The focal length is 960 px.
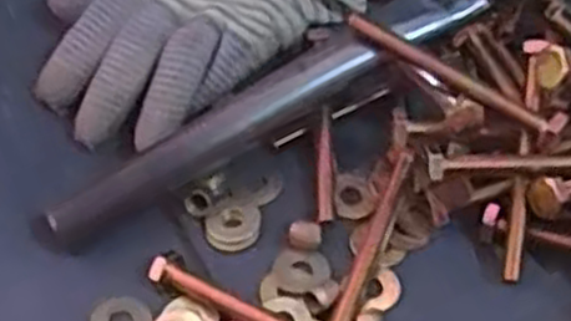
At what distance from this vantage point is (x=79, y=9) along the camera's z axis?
46.1 centimetres

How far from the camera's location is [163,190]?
0.425 metres

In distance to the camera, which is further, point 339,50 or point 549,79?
point 339,50

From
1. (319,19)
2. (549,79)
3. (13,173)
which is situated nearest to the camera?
(549,79)

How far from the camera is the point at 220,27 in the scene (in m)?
0.450

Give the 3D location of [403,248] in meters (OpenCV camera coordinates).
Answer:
(0.051, 0.038, 0.416)

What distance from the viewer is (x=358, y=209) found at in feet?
1.419

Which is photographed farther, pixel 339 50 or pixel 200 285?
pixel 339 50

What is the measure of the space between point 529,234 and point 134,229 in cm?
17.1

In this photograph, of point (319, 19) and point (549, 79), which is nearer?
point (549, 79)

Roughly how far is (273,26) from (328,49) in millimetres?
35

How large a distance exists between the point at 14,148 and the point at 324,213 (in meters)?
0.147

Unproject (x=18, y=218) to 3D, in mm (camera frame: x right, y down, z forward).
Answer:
(-119, 26, 426)

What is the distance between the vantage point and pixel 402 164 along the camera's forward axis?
16.82 inches

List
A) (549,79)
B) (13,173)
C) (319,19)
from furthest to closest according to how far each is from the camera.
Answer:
(319,19)
(13,173)
(549,79)

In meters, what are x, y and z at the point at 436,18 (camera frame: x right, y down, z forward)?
(0.069, -0.065, 0.443)

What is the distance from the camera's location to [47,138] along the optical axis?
0.447 meters

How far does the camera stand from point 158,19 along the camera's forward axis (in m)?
0.452

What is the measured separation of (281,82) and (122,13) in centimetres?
8.5

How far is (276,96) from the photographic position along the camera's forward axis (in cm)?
43.1

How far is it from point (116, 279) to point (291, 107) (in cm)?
10.9

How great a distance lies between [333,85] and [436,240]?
0.085 m

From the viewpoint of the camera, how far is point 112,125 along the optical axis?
17.63 inches
